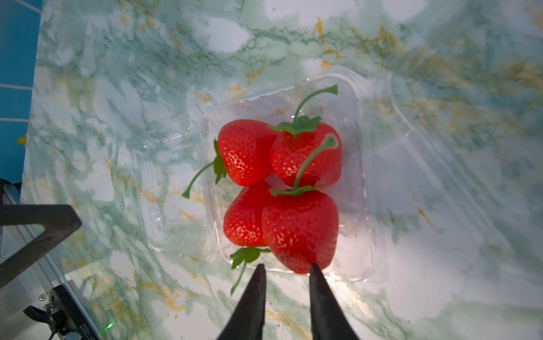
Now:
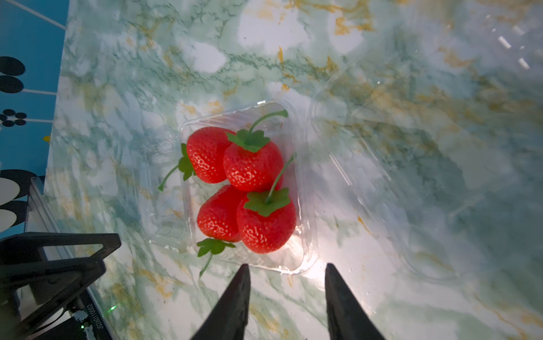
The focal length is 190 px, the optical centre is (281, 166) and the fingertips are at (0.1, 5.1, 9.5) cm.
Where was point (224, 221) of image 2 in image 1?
[253, 223]
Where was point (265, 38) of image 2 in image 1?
[299, 8]
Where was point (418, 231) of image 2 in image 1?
[494, 221]
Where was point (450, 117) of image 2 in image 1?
[538, 88]
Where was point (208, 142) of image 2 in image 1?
[246, 138]
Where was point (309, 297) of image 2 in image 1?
[358, 303]
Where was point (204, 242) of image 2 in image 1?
[237, 253]
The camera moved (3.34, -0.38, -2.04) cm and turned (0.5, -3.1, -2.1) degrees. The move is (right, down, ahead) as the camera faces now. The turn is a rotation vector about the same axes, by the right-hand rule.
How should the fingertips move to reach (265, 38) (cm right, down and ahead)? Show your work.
Same point in image 1: (299, 8)
Lens distortion: small
Without the rotation = (299, 8) rotated by (-0.5, 3.1, 2.1) degrees = (315, 11)
Parallax in x = 315 - 265 = 50 px
Pixels from centre = 315 - 281 = 34 px
Depth = (focal length × move right - pixels from centre × move ahead) / parallax = (190 × 3.34 - 34 × (-2.04)) / 50 = (634.6 - (-69.36)) / 50 = 703.96 / 50 = 14.1 cm
Right of the camera ≈ -1.2 cm
Down from the camera ≈ -8.9 cm
Offset = (right, down, depth) - fingertips = (-1.2, -8.9, 14.1) - (0.1, 5.1, 9.5) = (-1.3, -14.0, 4.6) cm
If I closed now, would that point be between the fingertips? no
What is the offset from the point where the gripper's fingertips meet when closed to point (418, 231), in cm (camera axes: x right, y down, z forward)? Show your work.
Same point in image 1: (494, 221)
Lens distortion: small
Without the rotation = (494, 221) rotated by (-0.5, 3.1, 2.1) degrees = (517, 235)
Parallax in x = 517 - 418 = 99 px
Pixels from centre = 517 - 281 = 236 px
Depth = (focal length × move right - pixels from centre × move ahead) / parallax = (190 × 3.34 - 236 × (-2.04)) / 99 = (634.6 - (-481.44)) / 99 = 1116.04 / 99 = 11.3 cm
Right of the camera ≈ 8.1 cm
Down from the camera ≈ 3.6 cm
Offset = (right, down, depth) - fingertips = (8.1, 3.6, 11.3) - (0.1, 5.1, 9.5) = (8.0, -1.5, 1.8) cm
If I closed now, would that point be between the fingertips? no
